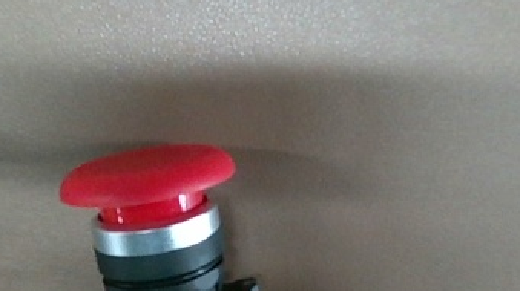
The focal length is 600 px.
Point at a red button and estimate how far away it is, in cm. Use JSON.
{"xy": [151, 186], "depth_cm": 12.2}
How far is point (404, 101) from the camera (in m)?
0.142
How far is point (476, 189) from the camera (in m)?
0.146
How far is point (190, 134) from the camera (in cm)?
14.6
